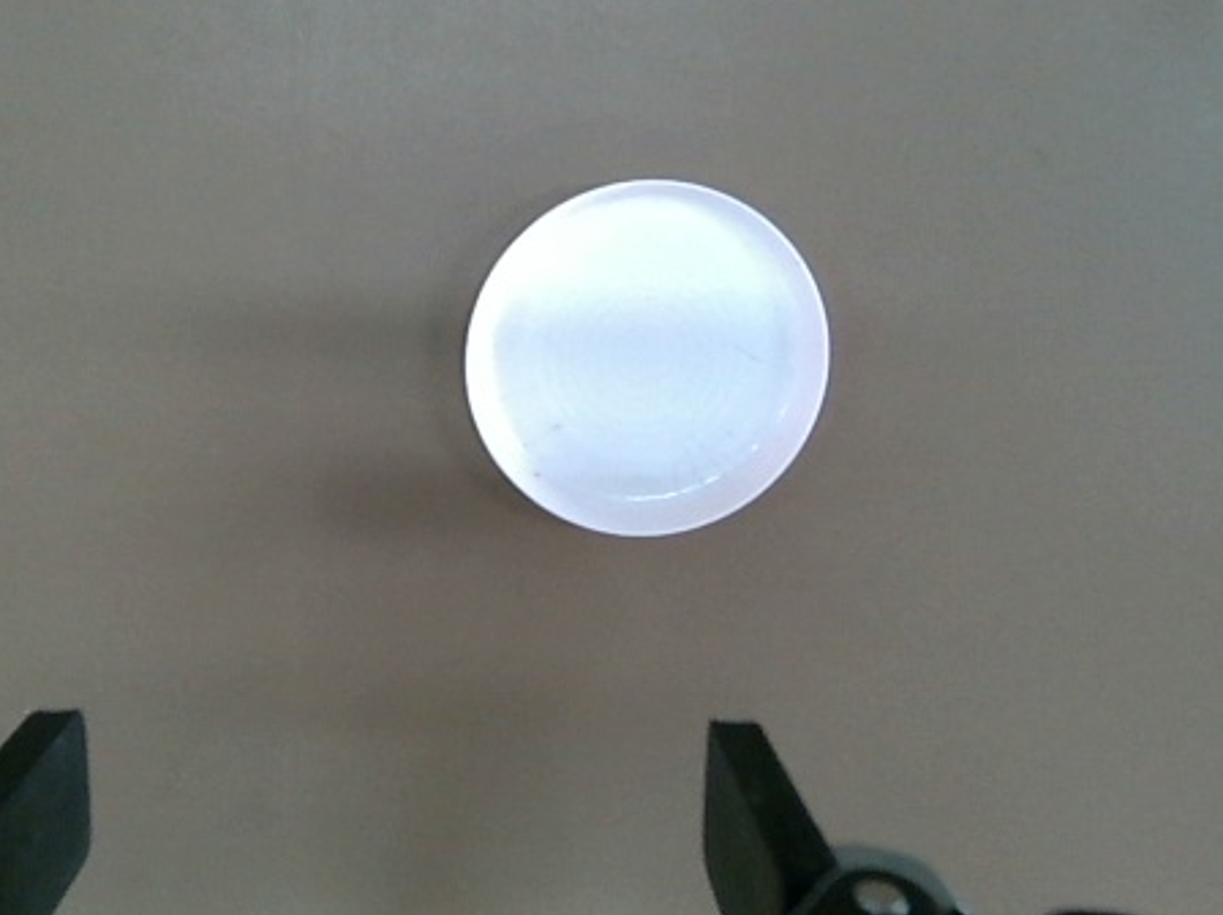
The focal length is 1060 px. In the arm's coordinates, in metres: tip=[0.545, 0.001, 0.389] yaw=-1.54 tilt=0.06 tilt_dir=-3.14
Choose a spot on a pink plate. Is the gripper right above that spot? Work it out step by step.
Pink plate: pixel (646, 363)
Spot straight below the gripper: (447, 340)
Error right in the picture ≈ 0.103 m
Error up in the picture ≈ -0.013 m
Picture right, in the arm's axes = (cos(yaw), sin(yaw)) = (cos(-1.54), sin(-1.54)) = (0.031, -1.000)
Picture up, in the arm's axes = (-sin(yaw), cos(yaw)) = (1.000, 0.031)
Move = error right * picture right + error up * picture up = 0.103 * (0.031, -1.000) + (-0.013) * (1.000, 0.031) = (-0.010, -0.103) m
Target = tip + move = (0.545, 0.001) + (-0.010, -0.103) = (0.535, -0.102) m
Distance to move = sqrt((-0.010)^2 + (-0.103)^2) = 0.103 m
Lined up (within 0.02 m)? 0.103 >= 0.02, so no
